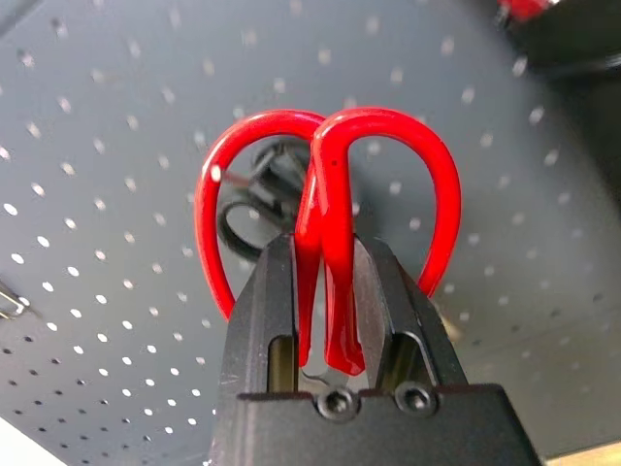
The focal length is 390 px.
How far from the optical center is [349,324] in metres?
0.130

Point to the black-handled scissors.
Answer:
(255, 198)

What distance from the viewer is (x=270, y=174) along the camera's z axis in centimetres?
16.8

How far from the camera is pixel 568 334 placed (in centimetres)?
20.5

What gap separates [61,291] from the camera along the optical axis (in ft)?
0.701

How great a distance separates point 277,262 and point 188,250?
0.106 m

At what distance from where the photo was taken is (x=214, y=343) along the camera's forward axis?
0.225 m

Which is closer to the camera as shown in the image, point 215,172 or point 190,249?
point 215,172

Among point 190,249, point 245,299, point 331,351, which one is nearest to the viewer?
point 245,299

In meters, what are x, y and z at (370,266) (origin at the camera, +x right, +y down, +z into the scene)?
(0.016, 0.009, 0.105)

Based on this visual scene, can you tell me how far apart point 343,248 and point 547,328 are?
6.12 inches

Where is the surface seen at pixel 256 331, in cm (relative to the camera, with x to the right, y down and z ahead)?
(-1.2, 2.1, 8.3)

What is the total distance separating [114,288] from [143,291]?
0.055ft

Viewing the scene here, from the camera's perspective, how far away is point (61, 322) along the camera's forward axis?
8.81 inches

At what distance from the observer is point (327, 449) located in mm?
55

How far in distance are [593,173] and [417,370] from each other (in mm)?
148

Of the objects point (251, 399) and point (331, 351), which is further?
point (331, 351)

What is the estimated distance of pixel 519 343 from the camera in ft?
0.694
